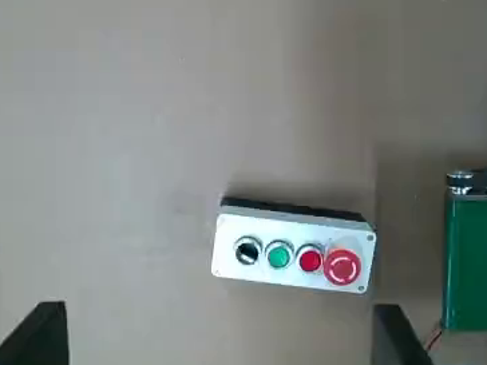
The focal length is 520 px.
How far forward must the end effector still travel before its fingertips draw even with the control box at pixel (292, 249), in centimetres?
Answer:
38.2 cm.
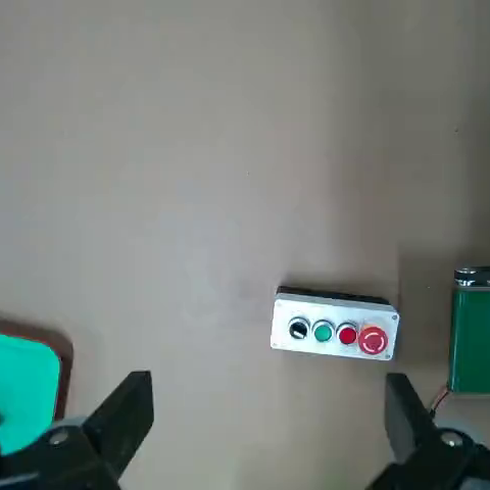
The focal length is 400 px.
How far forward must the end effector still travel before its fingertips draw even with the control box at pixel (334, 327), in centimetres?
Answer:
37.1 cm.
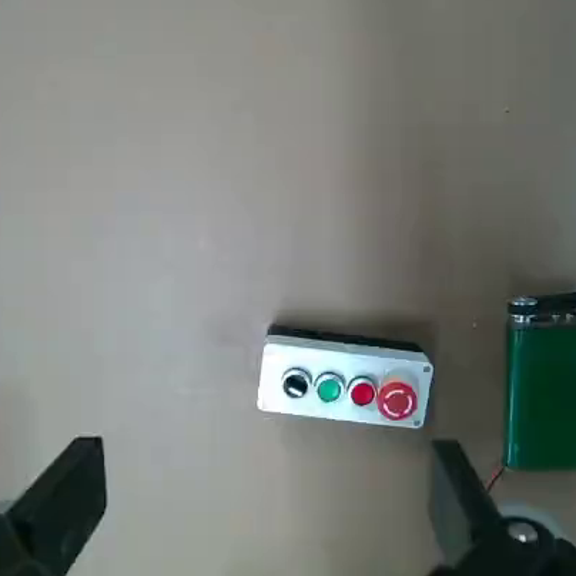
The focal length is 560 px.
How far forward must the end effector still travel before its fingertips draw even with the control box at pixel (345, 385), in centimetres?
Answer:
38.0 cm.
